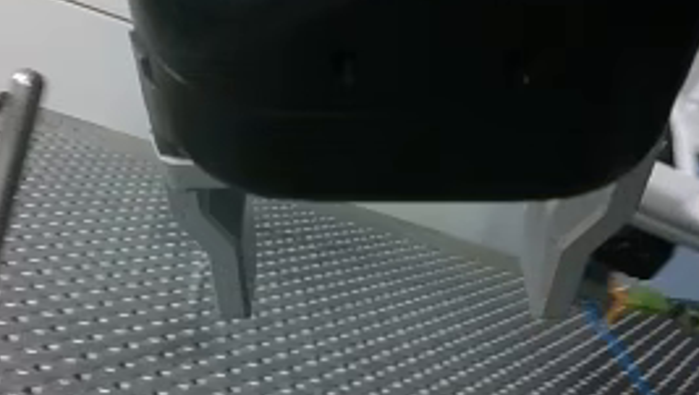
What is the distance between the camera and pixel (108, 121), in centimeters?
122.2
Hey, which is nearer the camera, pixel (336, 228) or pixel (553, 370)?
pixel (553, 370)
What's the distance from my viewpoint to pixel (17, 187), in centimeters?
30.7
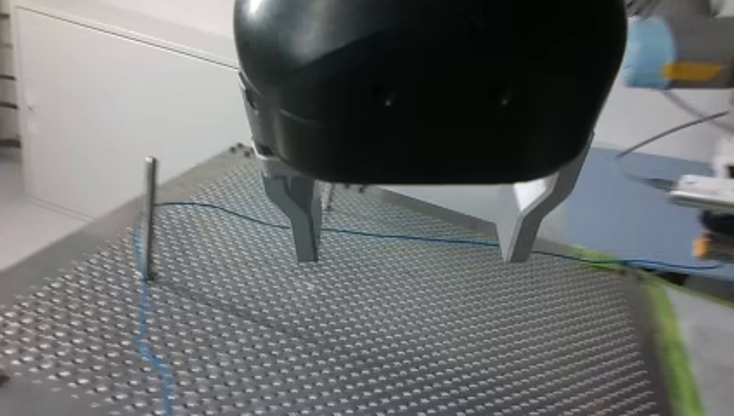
What is the distance between the camera and pixel (168, 174), in centimeters?
170.3
Hey, which is nearer the camera, pixel (617, 361) or pixel (431, 217)?
pixel (617, 361)
What's the distance from my viewpoint to pixel (527, 394), in centimeters?
61.0
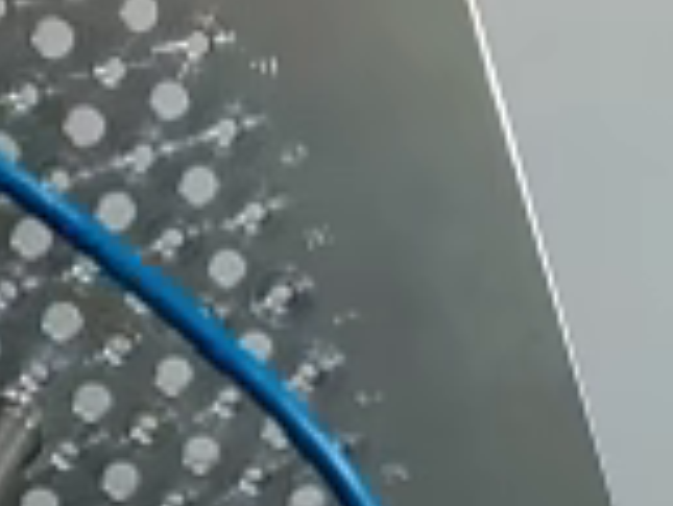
What is the distance between the camera and pixel (362, 258), in centimeters?
37.2
What's the distance from my viewpoint to pixel (164, 503), in centimeters?
37.5
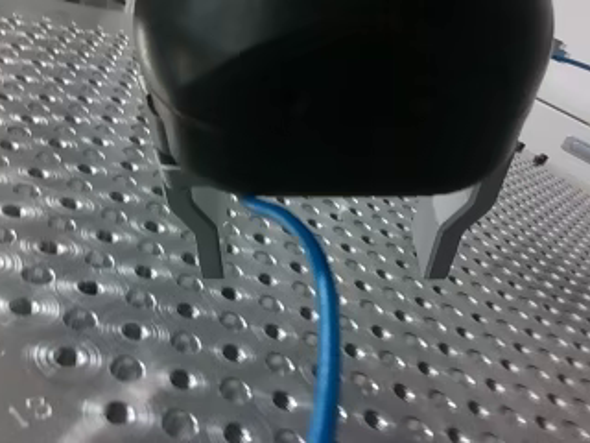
What is the distance between the camera and pixel (568, 416), in centimeters?
20.4
What's the distance from my viewpoint to pixel (530, 259), in centimeters?
33.5
